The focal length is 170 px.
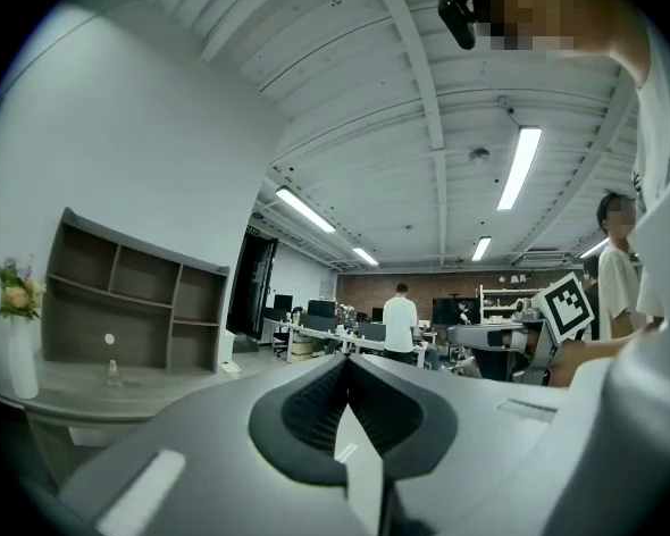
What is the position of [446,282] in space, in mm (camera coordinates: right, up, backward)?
(3224, -410, -4358)

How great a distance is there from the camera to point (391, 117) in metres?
1.259

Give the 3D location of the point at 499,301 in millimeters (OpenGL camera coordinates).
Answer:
(3993, -822, -3110)

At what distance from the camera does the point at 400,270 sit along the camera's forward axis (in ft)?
16.255

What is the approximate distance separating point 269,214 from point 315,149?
1.644 m

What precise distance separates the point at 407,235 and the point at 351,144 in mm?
2448

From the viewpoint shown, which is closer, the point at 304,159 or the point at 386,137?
the point at 386,137

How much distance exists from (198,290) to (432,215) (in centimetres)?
325.7

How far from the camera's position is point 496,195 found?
69.60 inches

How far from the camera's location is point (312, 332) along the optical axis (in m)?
2.854

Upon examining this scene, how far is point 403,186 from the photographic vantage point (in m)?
2.165

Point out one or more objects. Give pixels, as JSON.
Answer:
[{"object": "desk", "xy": [98, 383]}]

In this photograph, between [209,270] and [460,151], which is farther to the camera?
[460,151]

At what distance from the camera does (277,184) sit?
2213 mm

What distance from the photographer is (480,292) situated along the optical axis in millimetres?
3316

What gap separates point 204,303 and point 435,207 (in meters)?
3.094

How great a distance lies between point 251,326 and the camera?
137.88 inches

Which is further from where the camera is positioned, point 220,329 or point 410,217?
point 410,217
